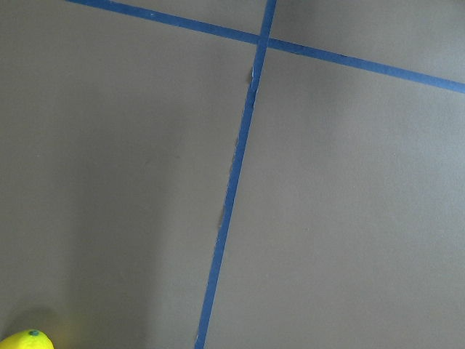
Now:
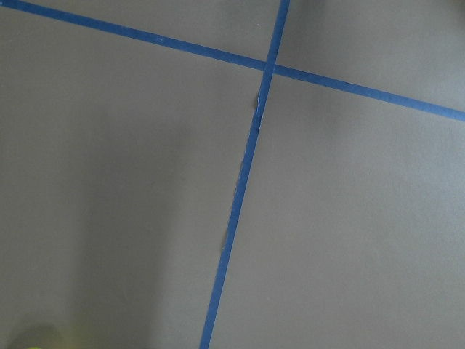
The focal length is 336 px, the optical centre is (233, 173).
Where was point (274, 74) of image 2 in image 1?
[268, 48]
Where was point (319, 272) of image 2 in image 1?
[317, 247]
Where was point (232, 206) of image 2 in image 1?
[228, 183]
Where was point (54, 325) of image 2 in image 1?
[51, 307]
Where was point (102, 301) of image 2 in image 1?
[99, 281]
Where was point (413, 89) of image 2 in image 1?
[409, 61]
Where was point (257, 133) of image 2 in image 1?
[252, 108]
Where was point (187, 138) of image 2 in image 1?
[181, 115]
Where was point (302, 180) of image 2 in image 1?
[299, 155]
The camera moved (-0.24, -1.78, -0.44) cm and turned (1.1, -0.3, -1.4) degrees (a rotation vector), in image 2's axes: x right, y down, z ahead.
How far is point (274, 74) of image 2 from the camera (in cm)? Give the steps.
In image 1: (268, 48)
Lens distortion: small
With the camera's turn undone = (268, 48) rotated by (-1.1, 0.3, 1.4) degrees = (272, 56)
Parallax in y = 56 − 74 = -18 px
Pixels from centre = 56 − 173 = -117 px
Depth = (focal length × move down − pixels from centre × move ahead) / parallax = (336 × (-1.78) − (-117) × (-0.44)) / (-18) = (-598.08 − 51.48) / (-18) = -649.56 / (-18) = 36.1 cm
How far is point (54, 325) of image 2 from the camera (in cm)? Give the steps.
In image 1: (51, 307)
Lens distortion: small
With the camera's turn undone = (51, 307) rotated by (-1.1, 0.3, 1.4) degrees = (49, 310)
Parallax in y = 310 − 325 = -15 px
Pixels from centre = 310 − 173 = 137 px
Depth = (focal length × move down − pixels from centre × move ahead) / parallax = (336 × (-1.78) − 137 × (-0.44)) / (-15) = (-598.08 − (-60.28)) / (-15) = -537.8 / (-15) = 35.9 cm
